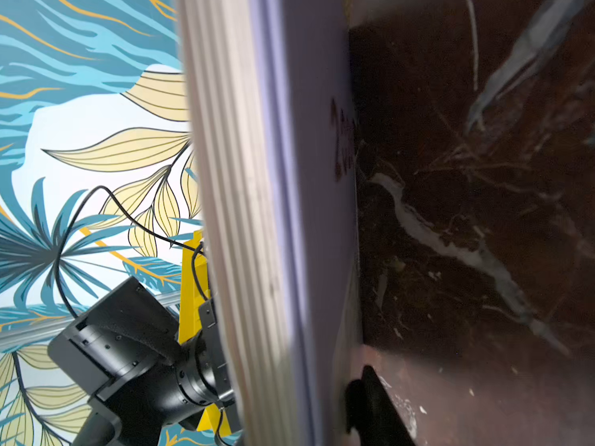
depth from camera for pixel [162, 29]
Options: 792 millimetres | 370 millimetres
370 millimetres
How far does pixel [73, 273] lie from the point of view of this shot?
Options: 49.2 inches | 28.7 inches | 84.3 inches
28.7 inches
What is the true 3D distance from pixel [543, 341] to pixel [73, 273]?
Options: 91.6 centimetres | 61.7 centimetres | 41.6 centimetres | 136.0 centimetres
91.6 centimetres
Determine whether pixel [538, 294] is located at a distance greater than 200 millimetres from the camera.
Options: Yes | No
No
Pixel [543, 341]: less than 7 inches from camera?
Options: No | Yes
Yes
